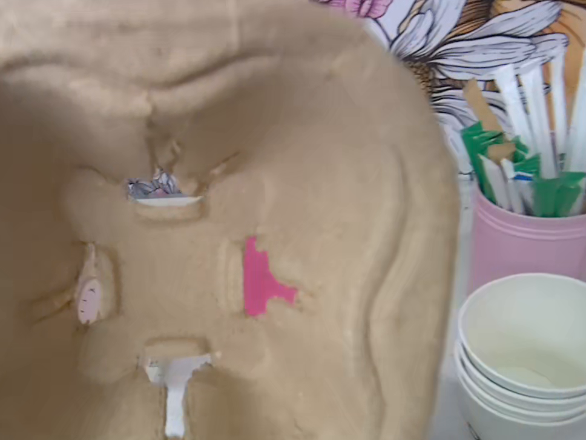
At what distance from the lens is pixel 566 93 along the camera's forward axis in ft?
1.50

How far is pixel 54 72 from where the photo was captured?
62mm

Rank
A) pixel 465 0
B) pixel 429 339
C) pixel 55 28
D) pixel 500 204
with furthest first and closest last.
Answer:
1. pixel 465 0
2. pixel 500 204
3. pixel 429 339
4. pixel 55 28

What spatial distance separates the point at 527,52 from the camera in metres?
0.58

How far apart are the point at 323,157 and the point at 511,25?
55.4cm

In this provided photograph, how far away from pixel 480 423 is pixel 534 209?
16.6 centimetres

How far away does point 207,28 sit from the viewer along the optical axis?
0.07 meters

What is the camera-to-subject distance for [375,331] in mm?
87

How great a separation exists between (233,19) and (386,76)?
2.8cm

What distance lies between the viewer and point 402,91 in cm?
8.2

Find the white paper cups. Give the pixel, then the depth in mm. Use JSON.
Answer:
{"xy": [543, 353], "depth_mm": 352}

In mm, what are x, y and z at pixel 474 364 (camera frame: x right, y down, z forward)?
(126, 101, 332)

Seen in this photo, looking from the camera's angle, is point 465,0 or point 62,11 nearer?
point 62,11

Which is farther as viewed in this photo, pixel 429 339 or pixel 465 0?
pixel 465 0

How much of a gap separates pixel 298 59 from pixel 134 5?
2.8cm

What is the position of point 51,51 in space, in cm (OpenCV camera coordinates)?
(-3.8, -2.5, 6.1)

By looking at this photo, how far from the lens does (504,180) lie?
0.38 m

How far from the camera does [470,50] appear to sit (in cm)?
59.4
